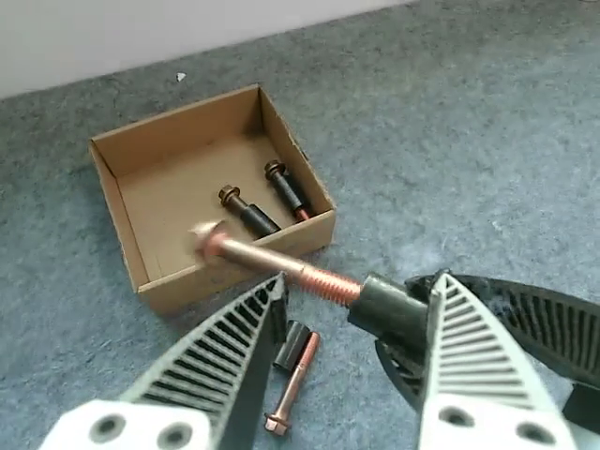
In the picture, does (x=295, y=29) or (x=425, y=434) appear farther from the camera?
(x=295, y=29)

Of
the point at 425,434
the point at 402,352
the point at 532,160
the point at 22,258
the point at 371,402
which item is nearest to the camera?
the point at 425,434

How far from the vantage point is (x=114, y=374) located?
30.0 centimetres

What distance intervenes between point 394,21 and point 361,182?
0.771 ft

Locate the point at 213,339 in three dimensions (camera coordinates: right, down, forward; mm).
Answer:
(-21, 28, 103)

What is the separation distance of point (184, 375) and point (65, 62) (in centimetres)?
44.2

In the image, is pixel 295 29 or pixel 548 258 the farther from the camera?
pixel 295 29

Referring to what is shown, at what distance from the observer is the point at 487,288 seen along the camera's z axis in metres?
0.131

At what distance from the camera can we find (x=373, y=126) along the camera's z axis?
419 millimetres

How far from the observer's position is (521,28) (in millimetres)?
493

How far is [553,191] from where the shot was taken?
0.382 meters

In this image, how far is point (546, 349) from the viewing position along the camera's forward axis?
128mm

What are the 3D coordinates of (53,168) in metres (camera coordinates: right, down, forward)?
(-0.224, -0.050, 0.386)

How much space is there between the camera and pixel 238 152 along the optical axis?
39.5 cm

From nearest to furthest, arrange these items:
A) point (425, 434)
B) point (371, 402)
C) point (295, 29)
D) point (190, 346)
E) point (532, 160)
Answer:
point (425, 434), point (190, 346), point (371, 402), point (532, 160), point (295, 29)

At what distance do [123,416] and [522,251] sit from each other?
0.352m

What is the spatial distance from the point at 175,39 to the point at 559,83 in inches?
16.07

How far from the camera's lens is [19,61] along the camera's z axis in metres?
0.407

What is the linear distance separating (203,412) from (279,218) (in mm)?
283

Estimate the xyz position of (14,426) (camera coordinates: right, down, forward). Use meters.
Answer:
(-0.192, 0.136, 0.283)

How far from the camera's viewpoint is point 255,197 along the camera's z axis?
1.219 ft

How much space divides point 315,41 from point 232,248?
38.3cm

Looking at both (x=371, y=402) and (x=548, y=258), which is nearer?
(x=371, y=402)
